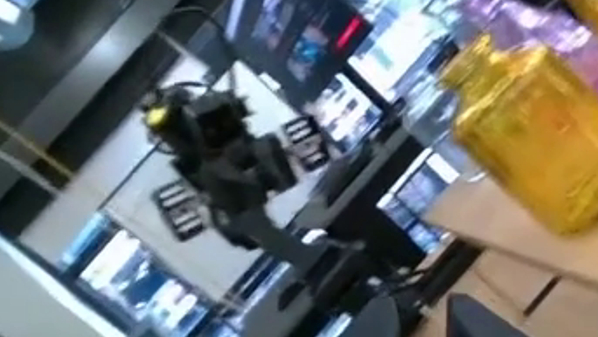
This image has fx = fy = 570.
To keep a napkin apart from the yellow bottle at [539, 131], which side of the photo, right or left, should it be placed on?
left

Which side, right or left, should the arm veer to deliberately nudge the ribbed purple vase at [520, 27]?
right

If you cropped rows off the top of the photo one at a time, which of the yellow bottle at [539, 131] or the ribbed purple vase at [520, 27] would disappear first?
the ribbed purple vase

